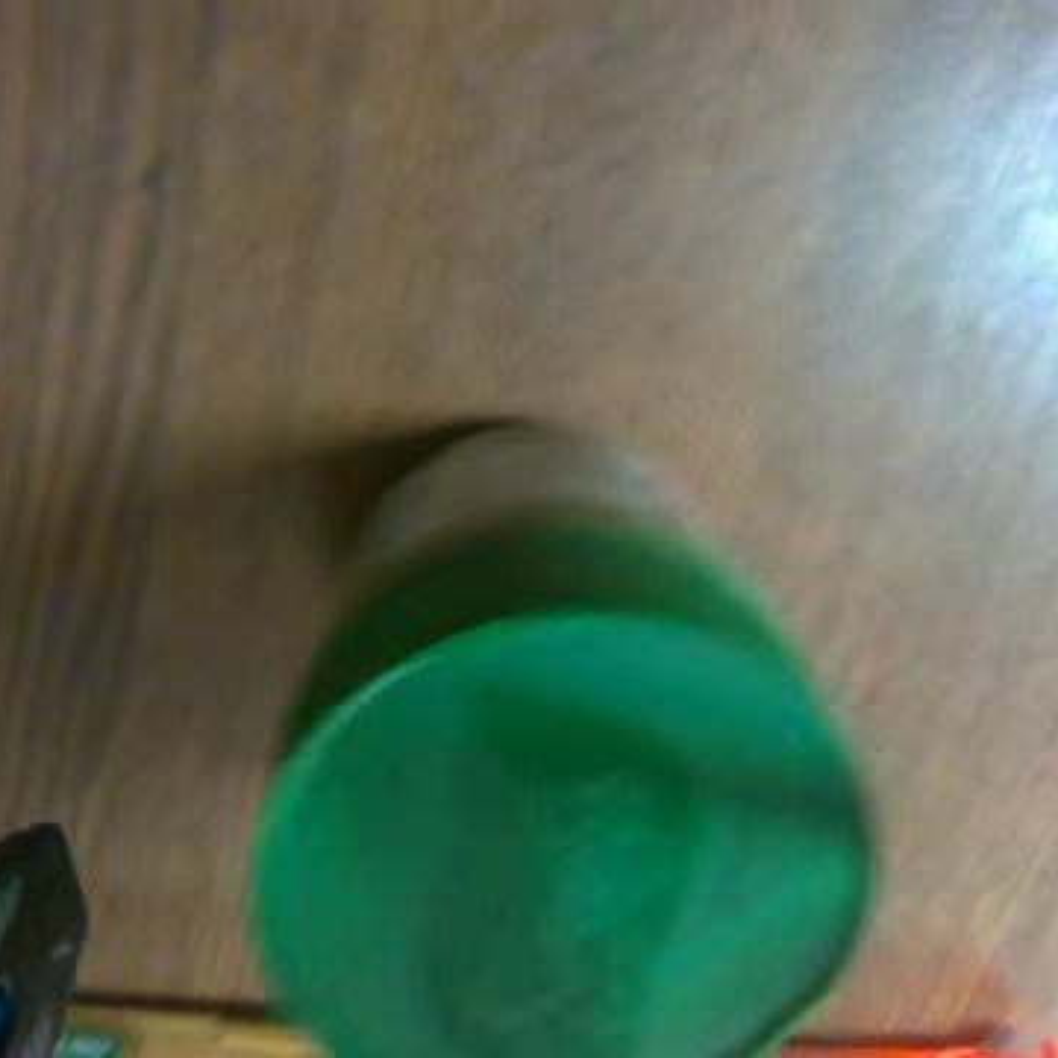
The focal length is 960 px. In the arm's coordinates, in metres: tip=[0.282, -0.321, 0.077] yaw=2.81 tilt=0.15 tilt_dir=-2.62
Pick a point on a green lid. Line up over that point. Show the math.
Green lid: pixel (565, 794)
Going straight down, the gripper lands at: (579, 851)
Error right in the image ≈ -0.001 m
Error up in the image ≈ 0.007 m
Image right, in the arm's axes = (cos(yaw), sin(yaw)) = (cos(2.81), sin(2.81)) = (-0.946, 0.326)
Image up, in the arm's axes = (-sin(yaw), cos(yaw)) = (-0.326, -0.946)
Move = error right × image right + error up × image up = -0.001 × (-0.946, 0.326) + 0.007 × (-0.326, -0.946) = (-0.001, -0.007) m
New position = tip + move = (0.282, -0.321) + (-0.001, -0.007) = (0.281, -0.328) m
Distance to move = √((-0.001)² + (-0.007)²) = 0.007 m
Lined up before moving (within 0.02 m)? 0.007 < 0.02, so yes
